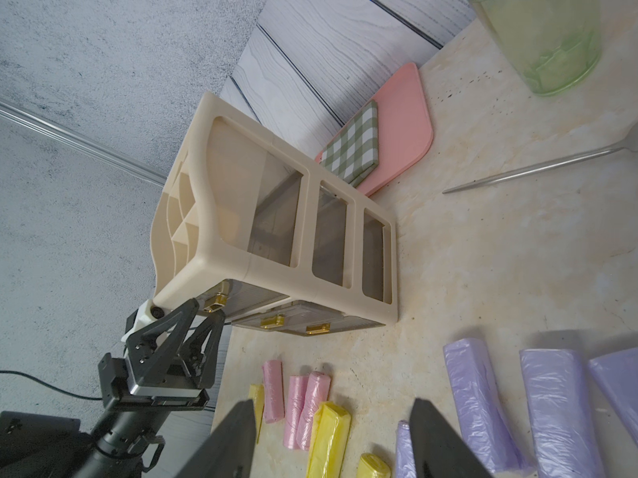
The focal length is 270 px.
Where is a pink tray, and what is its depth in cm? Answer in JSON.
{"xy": [404, 132], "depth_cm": 44.3}
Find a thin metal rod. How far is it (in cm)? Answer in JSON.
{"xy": [556, 163], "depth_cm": 26.0}
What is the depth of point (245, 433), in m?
0.082
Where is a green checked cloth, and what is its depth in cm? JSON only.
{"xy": [349, 156], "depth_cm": 53.4}
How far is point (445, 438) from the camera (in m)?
0.072
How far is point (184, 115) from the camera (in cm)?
62.2
